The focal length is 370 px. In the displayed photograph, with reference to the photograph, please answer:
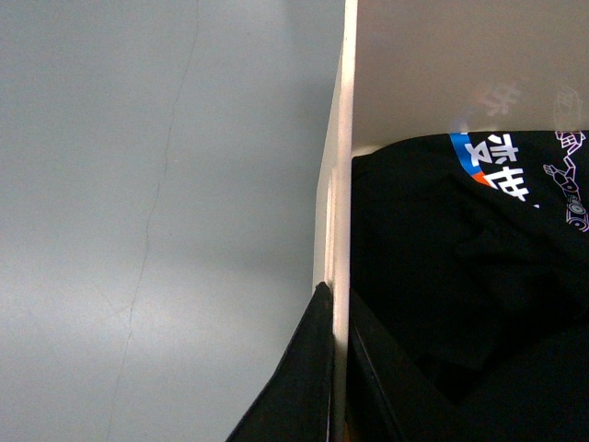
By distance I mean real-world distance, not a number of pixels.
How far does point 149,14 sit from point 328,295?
43.6cm

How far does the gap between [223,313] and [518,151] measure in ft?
0.966

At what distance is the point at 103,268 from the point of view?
356mm

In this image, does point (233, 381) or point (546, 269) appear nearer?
point (546, 269)

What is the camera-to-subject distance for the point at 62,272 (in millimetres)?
356

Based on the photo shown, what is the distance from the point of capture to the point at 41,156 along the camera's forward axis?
377 millimetres

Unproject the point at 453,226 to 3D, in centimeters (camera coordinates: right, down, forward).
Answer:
(12.9, 0.0, 29.8)

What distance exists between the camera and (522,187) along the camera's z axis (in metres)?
0.298

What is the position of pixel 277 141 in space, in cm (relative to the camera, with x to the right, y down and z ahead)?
(-1.7, -8.7, 37.4)

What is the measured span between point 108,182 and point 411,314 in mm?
313

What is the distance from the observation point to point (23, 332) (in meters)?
0.347

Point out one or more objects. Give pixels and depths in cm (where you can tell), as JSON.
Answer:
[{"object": "hamper", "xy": [433, 63]}, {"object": "floor", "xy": [138, 230], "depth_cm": 36.1}, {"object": "black t-shirt", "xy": [443, 276], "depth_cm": 28.8}]

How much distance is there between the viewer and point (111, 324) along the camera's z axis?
346 mm

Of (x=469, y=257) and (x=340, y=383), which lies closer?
(x=340, y=383)

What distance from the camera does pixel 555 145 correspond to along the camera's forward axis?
11.78 inches

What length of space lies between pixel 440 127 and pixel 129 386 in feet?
1.165

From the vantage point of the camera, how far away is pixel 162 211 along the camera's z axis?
1.195 feet

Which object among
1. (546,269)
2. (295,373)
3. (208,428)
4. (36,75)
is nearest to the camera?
(295,373)
